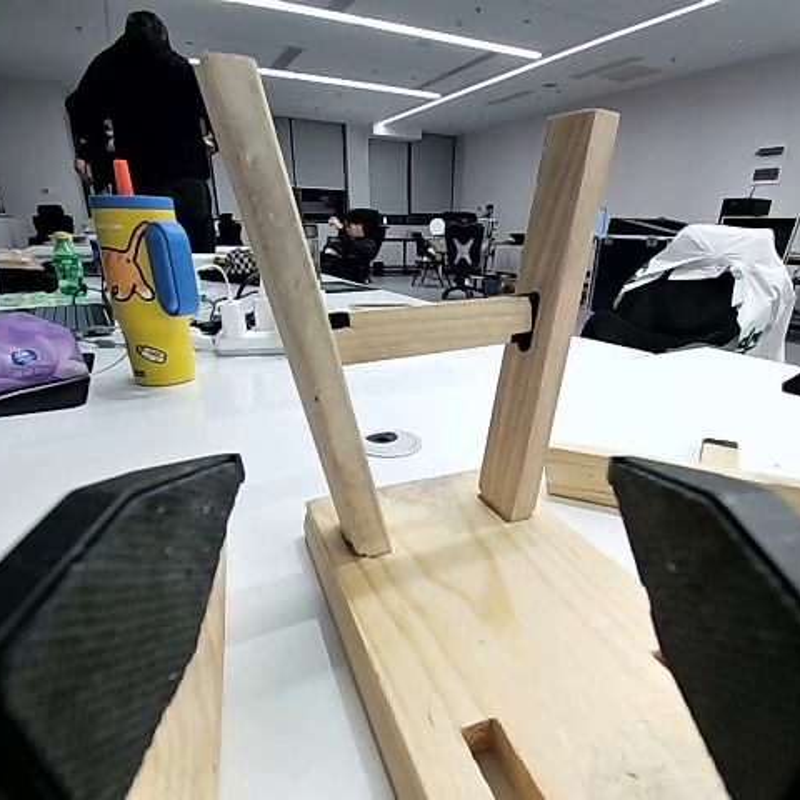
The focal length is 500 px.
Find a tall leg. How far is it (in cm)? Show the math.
Position in the image: (580, 140)
Edges: (504, 516), (585, 113)
Size in the image = √((585 − 504)² + (516 − 113)²) = 411 px
Physical size ≈ 20.2 cm
Distance = focal length × physical size / size in the image = 500 × 20.2 / 411 = 24.6 cm
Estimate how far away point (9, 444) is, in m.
0.452
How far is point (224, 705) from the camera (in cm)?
20.2
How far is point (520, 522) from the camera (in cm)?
28.3
